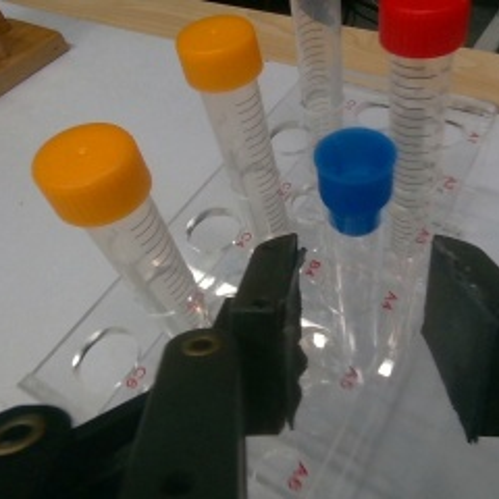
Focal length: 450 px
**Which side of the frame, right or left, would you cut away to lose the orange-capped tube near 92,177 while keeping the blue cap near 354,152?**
left

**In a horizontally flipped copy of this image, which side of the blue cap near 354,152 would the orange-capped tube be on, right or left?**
right

